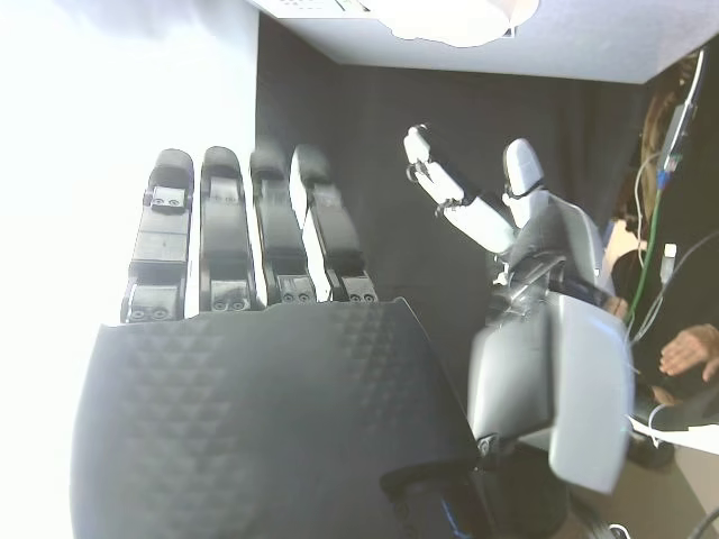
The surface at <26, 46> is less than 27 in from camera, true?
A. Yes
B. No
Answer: A
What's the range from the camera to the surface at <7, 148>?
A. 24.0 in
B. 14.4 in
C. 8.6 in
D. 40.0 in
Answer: B
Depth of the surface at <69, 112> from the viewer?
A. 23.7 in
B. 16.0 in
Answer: B
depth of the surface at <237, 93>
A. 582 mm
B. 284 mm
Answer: A
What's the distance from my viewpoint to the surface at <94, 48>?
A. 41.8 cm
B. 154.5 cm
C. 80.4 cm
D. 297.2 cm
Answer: A
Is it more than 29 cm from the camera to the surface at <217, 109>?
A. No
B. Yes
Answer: B
